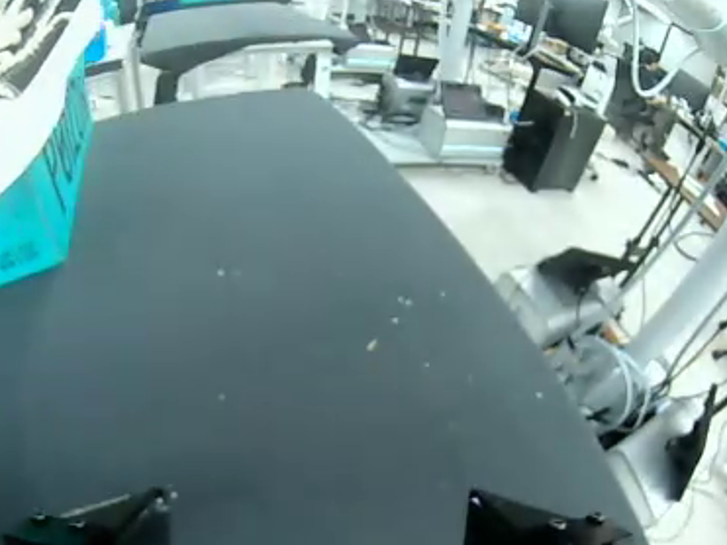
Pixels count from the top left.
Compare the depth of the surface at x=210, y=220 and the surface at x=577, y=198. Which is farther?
The surface at x=577, y=198
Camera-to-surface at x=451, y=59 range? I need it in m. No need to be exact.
1.96 meters
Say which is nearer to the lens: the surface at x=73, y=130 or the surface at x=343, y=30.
The surface at x=73, y=130
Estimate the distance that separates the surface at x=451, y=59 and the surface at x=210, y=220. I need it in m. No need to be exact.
1.99 meters
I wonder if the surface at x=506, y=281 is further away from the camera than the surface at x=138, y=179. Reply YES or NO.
YES
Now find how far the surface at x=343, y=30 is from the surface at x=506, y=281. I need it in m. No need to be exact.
1.01 meters
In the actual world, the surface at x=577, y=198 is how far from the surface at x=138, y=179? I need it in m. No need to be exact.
2.45 meters
